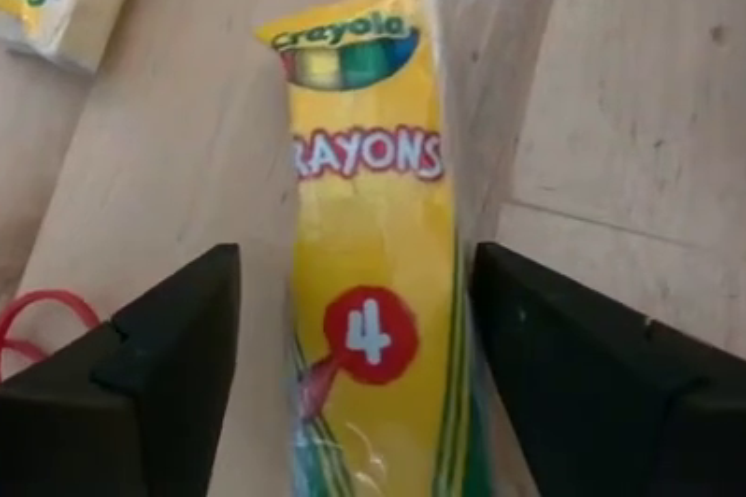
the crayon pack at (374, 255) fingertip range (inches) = 0.6
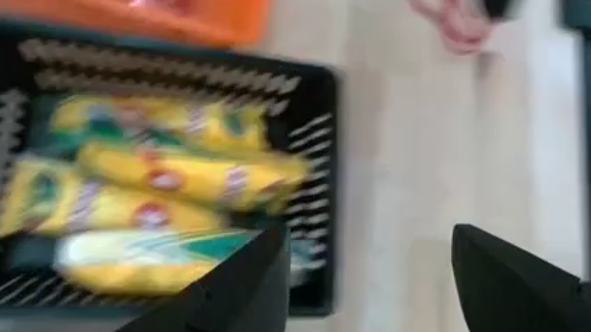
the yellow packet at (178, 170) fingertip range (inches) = 4.3
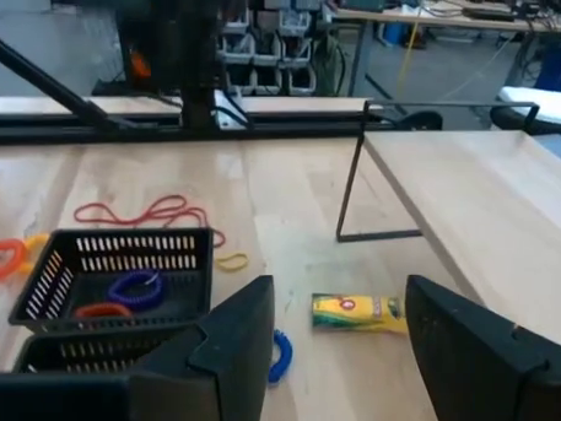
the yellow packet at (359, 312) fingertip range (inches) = 11.4
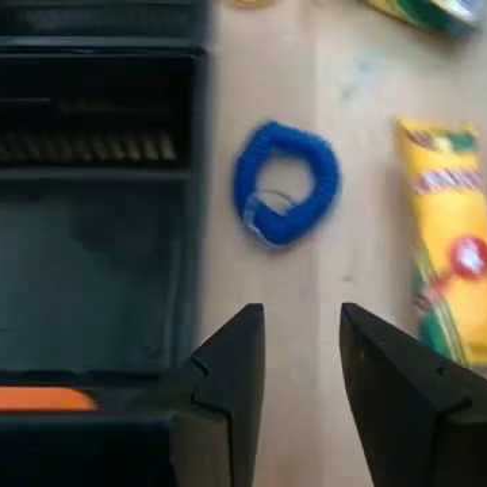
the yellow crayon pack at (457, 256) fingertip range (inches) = 2.7
